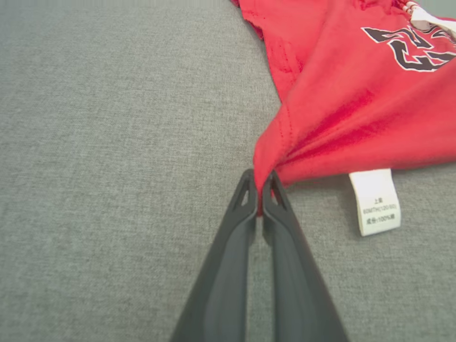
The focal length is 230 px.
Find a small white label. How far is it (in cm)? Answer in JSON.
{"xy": [378, 206], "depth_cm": 12.0}
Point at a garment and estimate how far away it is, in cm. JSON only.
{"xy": [403, 98], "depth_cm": 17.2}
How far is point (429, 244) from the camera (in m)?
0.123
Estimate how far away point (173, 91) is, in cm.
16.4
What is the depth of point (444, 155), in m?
0.149
